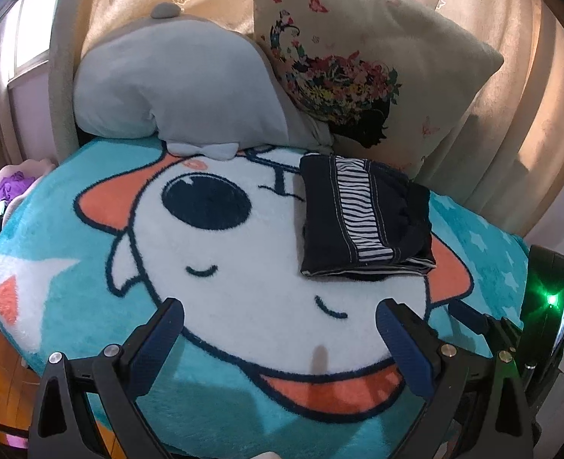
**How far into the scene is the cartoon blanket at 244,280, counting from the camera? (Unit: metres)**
0.186 m, roughly.

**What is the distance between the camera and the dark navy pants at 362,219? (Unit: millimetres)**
Approximately 218 mm.

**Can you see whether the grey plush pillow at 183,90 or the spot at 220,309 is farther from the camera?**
I think the grey plush pillow at 183,90.

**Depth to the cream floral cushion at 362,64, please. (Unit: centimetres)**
The cream floral cushion at 362,64 sits about 22.5 cm away.

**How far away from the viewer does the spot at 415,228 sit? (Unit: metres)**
That's 0.209 m.

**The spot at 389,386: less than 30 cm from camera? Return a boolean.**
True

